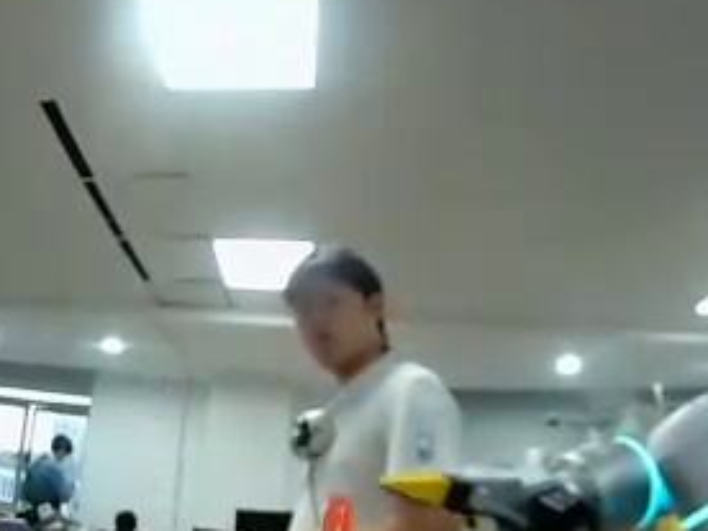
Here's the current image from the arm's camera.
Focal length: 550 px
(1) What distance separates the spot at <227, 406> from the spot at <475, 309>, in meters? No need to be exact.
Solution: roughly 2.45 m
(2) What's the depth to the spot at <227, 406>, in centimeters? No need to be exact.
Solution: roughly 481 cm
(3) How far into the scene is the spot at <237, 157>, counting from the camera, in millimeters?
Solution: roughly 2437 mm
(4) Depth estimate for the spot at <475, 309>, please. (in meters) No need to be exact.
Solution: roughly 3.94 m
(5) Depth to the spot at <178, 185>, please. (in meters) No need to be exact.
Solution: roughly 2.60 m
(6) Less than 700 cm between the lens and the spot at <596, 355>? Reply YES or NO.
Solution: YES
